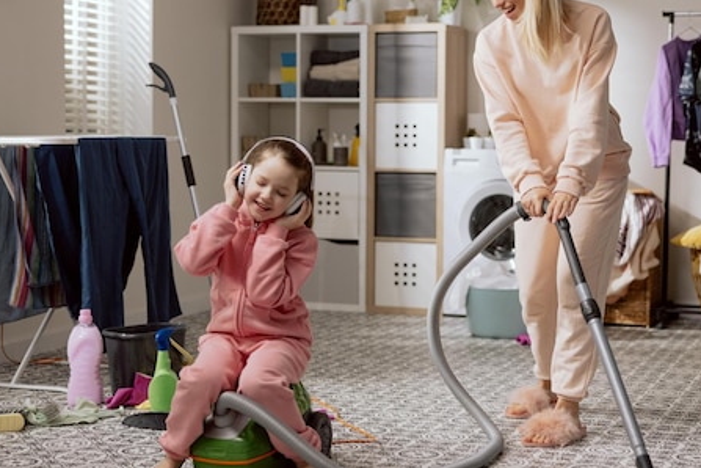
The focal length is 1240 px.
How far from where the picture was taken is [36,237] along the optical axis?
4.27 metres

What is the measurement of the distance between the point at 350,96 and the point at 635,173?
1.47 m

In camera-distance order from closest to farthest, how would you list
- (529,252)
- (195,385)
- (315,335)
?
(195,385), (529,252), (315,335)

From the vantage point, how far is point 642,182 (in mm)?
6166

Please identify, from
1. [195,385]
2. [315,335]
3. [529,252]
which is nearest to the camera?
[195,385]

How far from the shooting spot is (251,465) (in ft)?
9.38

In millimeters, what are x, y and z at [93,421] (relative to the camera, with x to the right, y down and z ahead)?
(-739, 538, 3624)

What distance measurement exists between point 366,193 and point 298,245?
3.19 m

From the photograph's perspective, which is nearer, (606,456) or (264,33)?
(606,456)

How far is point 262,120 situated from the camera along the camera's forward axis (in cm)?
663

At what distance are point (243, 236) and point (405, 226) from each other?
3192mm

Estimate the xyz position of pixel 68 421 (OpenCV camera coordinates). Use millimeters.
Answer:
(-806, 535, 3603)

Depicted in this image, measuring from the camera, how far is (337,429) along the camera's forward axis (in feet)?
11.6

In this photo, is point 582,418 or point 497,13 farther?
point 497,13

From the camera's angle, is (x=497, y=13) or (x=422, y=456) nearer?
(x=422, y=456)

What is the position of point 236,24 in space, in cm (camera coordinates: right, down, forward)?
(-59, -108, 645)

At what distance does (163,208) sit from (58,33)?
1.09 metres

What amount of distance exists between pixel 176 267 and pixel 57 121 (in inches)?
44.4

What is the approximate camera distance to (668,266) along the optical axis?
6164 mm

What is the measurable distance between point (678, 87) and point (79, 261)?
10.1 feet

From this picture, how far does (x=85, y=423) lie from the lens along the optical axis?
11.9ft

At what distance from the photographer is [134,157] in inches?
163

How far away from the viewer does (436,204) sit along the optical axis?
6.08 m
